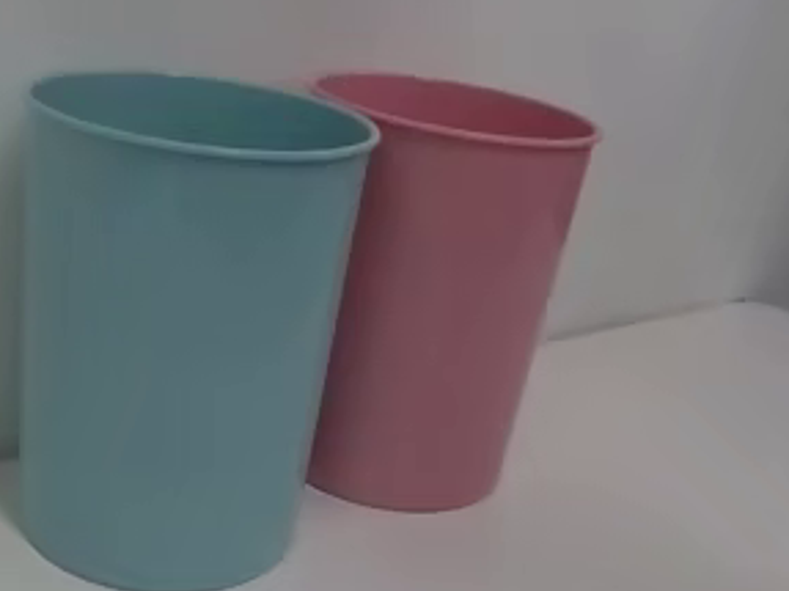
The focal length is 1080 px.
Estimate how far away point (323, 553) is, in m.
0.572
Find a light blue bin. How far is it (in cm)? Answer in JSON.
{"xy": [191, 331], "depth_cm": 46.3}
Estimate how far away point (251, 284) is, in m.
0.460
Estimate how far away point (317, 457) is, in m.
0.630
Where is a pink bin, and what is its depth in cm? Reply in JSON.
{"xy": [449, 292], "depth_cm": 56.5}
